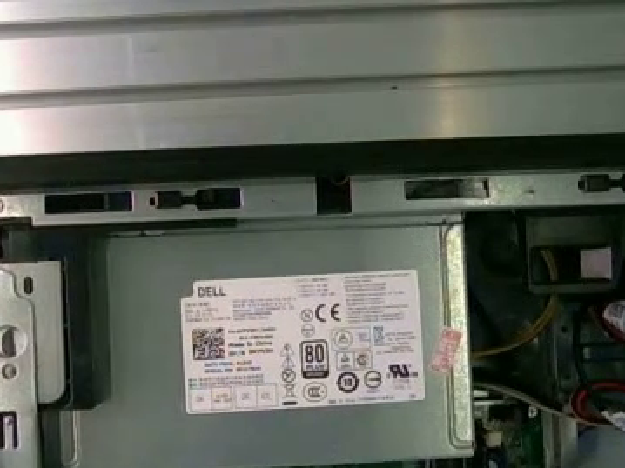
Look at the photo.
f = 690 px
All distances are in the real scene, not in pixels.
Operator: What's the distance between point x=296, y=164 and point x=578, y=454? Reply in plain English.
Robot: The Euclidean distance from point x=296, y=164 to point x=578, y=454 measures 10.6 inches.
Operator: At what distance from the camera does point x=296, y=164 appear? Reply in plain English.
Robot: The distance between the camera and point x=296, y=164 comes out to 8.4 inches.
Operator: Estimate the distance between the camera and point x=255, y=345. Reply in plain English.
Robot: Measured from the camera, point x=255, y=345 is 8.6 inches away.
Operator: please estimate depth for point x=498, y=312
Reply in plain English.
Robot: Point x=498, y=312 sits 15.3 inches from the camera.
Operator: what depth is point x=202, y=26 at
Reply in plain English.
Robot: Point x=202, y=26 lies at roughly 15.1 inches from the camera.
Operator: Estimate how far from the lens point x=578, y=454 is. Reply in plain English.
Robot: Looking through the camera, point x=578, y=454 is about 15.3 inches away.
